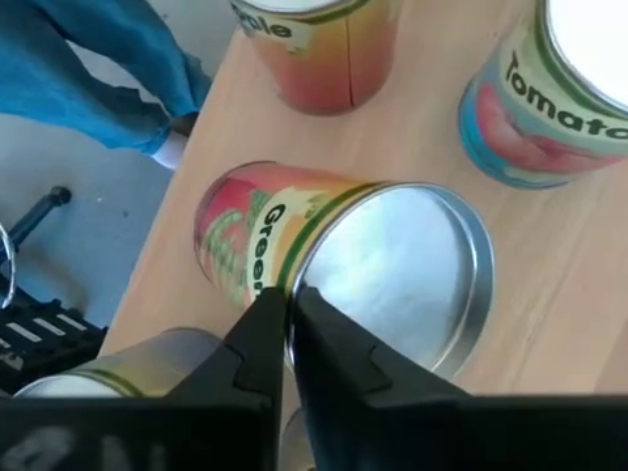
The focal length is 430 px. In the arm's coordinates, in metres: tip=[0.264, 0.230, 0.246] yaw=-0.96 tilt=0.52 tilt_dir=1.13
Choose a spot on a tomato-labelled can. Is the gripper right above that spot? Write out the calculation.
Tomato-labelled can: pixel (567, 106)
Spot straight below the gripper: (335, 290)
Error right in the picture ≈ 0.073 m
Error up in the picture ≈ 0.056 m
Picture right, in the arm's axes = (cos(yaw), sin(yaw)) = (cos(-0.96), sin(-0.96)) = (0.574, -0.819)
Picture up, in the arm's axes = (-sin(yaw), cos(yaw)) = (0.819, 0.574)
Move = error right × picture right + error up × picture up = 0.073 × (0.574, -0.819) + 0.056 × (0.819, 0.574) = (0.088, -0.028) m
Goal = tip + move = (0.264, 0.230) + (0.088, -0.028) = (0.352, 0.202) m
Distance to move = √(0.088² + (-0.028)²) = 0.092 m
Lined up (within 0.02 m)? 0.092 ≥ 0.02, so no
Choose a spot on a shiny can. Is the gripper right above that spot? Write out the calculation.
Shiny can: pixel (381, 242)
Spot straight below the gripper: (335, 290)
Error right in the picture ≈ 0.021 m
Error up in the picture ≈ 0.018 m
Picture right, in the arm's axes = (cos(yaw), sin(yaw)) = (cos(-0.96), sin(-0.96)) = (0.574, -0.819)
Picture up, in the arm's axes = (-sin(yaw), cos(yaw)) = (0.819, 0.574)
Move = error right × picture right + error up × picture up = 0.021 × (0.574, -0.819) + 0.018 × (0.819, 0.574) = (0.027, -0.007) m
Goal = tip + move = (0.264, 0.230) + (0.027, -0.007) = (0.291, 0.223) m
Distance to move = √(0.027² + (-0.007)²) = 0.028 m
Lined up (within 0.02 m)? 0.028 ≥ 0.02, so no
